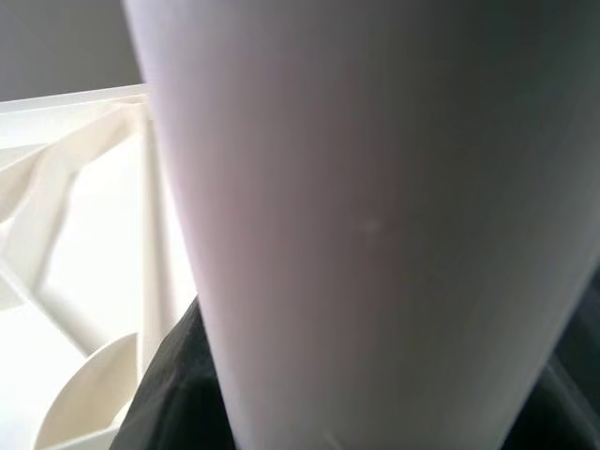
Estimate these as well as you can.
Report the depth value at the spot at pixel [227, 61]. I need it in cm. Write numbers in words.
Six centimetres
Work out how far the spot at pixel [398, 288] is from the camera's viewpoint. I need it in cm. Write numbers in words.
Six centimetres
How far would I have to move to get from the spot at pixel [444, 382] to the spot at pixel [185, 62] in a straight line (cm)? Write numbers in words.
Seven centimetres
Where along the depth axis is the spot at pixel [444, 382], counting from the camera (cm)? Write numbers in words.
Six centimetres
